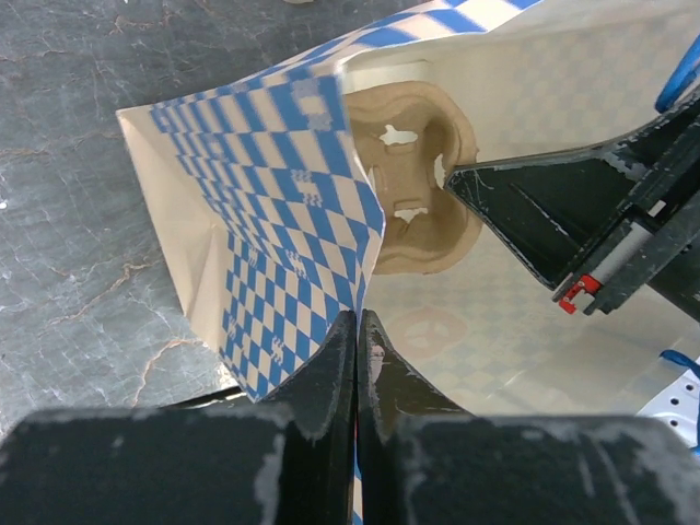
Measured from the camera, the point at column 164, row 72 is 33 cm away.
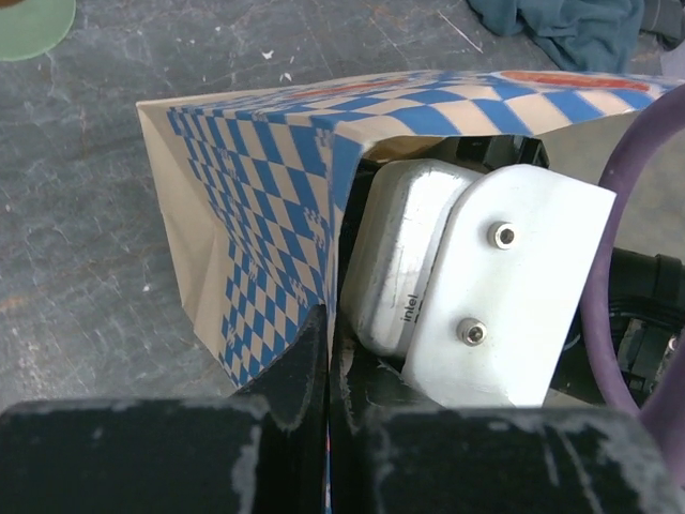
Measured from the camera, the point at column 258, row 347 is 22 cm away.
